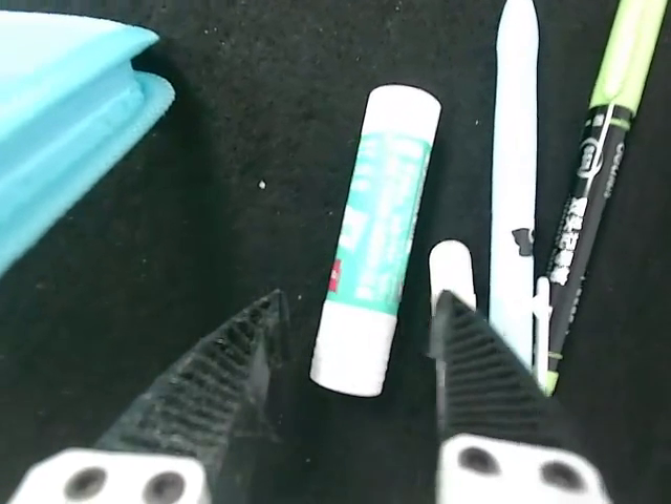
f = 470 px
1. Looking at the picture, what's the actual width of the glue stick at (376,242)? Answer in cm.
Approximately 2.1 cm.
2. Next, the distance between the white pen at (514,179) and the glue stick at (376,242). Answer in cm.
Approximately 4.4 cm.
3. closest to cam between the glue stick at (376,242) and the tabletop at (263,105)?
The glue stick.
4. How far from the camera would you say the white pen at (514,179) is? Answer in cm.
Approximately 13.6 cm.
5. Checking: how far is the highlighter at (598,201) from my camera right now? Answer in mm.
Approximately 134 mm.
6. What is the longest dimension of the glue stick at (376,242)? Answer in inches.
Approximately 3.5 in.
